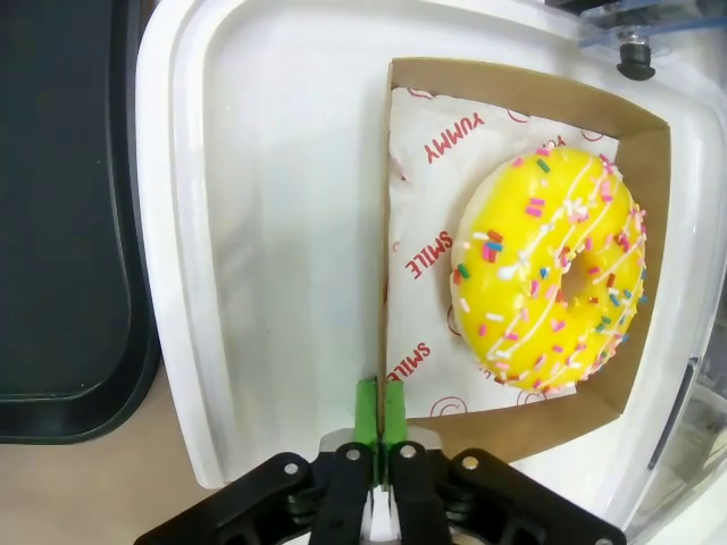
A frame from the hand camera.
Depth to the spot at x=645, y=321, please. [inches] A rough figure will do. Its depth is about 6 in.
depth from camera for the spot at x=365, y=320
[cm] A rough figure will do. 15 cm or so.
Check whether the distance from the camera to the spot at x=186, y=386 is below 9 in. Yes
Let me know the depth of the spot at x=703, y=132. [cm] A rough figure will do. The camera is 18 cm from the spot at x=703, y=132.
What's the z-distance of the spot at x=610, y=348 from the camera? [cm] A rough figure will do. Its depth is about 15 cm.
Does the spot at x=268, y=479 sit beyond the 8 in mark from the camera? No
